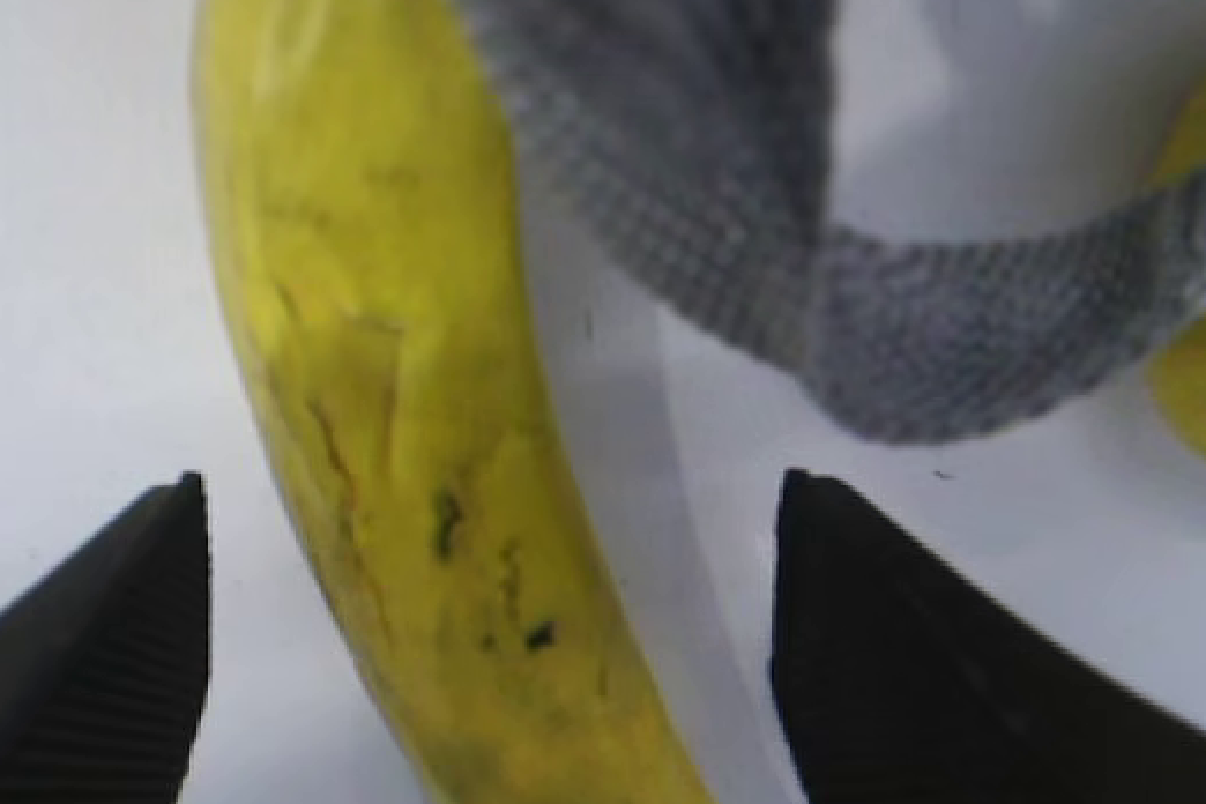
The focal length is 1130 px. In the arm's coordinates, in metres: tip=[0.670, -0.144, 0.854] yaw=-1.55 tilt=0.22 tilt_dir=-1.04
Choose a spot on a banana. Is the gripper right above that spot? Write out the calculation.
Banana: pixel (361, 197)
Where the gripper would land: (478, 526)
Error right in the picture ≈ -0.011 m
Error up in the picture ≈ 0.037 m
Picture right, in the arm's axes = (cos(yaw), sin(yaw)) = (cos(-1.55), sin(-1.55)) = (0.021, -1.000)
Picture up, in the arm's axes = (-sin(yaw), cos(yaw)) = (1.000, 0.021)
Move = error right × picture right + error up × picture up = -0.011 × (0.021, -1.000) + 0.037 × (1.000, 0.021) = (0.037, 0.012) m
Goal = tip + move = (0.670, -0.144) + (0.037, 0.012) = (0.707, -0.132) m
Distance to move = √(0.037² + 0.012²) = 0.039 m
Lined up (within 0.02 m)? 0.039 ≥ 0.02, so no
